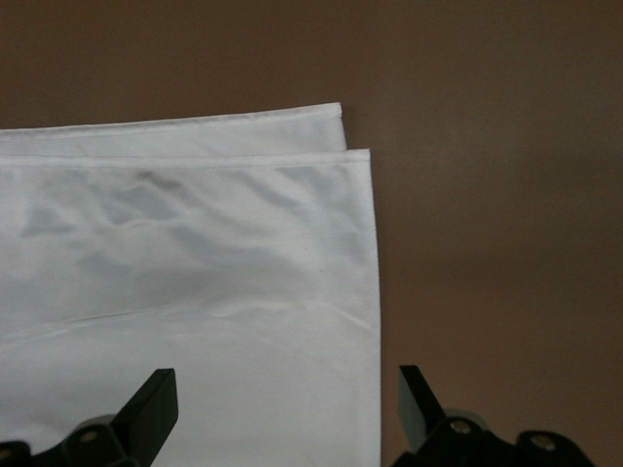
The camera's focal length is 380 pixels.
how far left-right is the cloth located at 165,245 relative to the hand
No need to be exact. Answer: 12 centimetres to the left
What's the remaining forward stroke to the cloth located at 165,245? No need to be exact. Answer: 18 centimetres
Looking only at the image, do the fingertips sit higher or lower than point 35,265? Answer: lower
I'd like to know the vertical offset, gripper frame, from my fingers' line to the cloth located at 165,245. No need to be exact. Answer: 3 centimetres up
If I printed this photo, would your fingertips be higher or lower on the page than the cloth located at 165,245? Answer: lower
